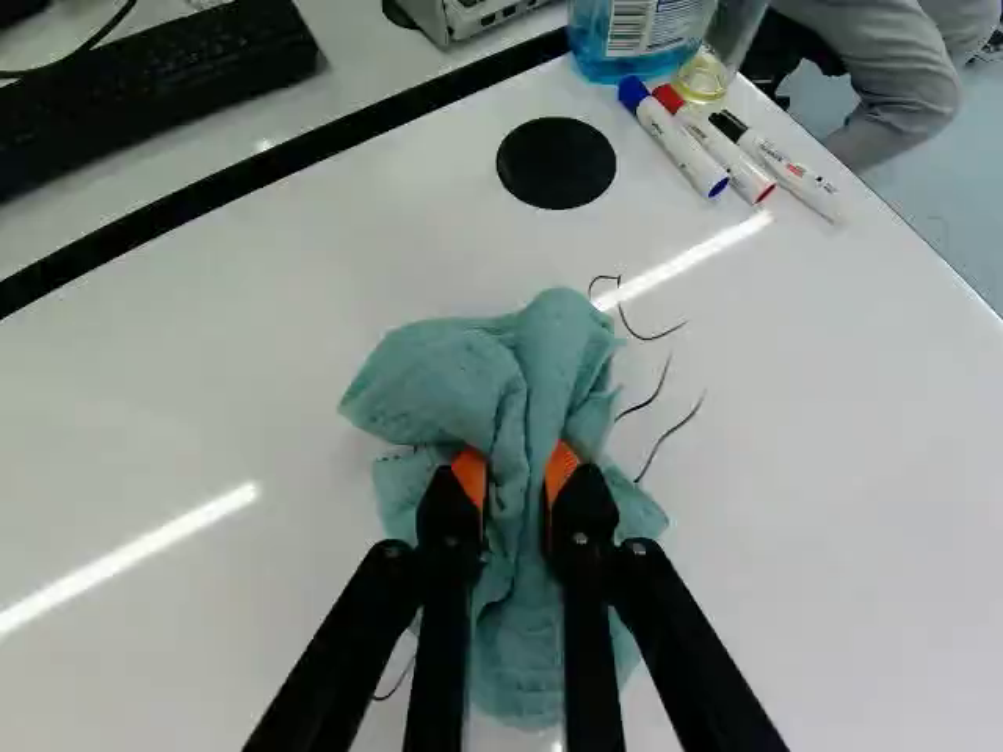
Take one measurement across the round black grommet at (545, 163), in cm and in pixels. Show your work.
Real size ~ 8.9 cm
Opposite edges: (497, 163), (615, 163)
Size in the image = 615 - 497 = 118 px
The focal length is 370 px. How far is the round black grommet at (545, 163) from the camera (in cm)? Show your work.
Distance = focal length * real size / size in the image = 370 * 8.9 / 118 = 27.9 cm
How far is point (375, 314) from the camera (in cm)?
24.6
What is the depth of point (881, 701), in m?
0.181
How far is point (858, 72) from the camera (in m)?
0.757
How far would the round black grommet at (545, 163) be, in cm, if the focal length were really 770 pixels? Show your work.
Distance = focal length * real size / size in the image = 770 * 8.9 / 118 = 58.1 cm
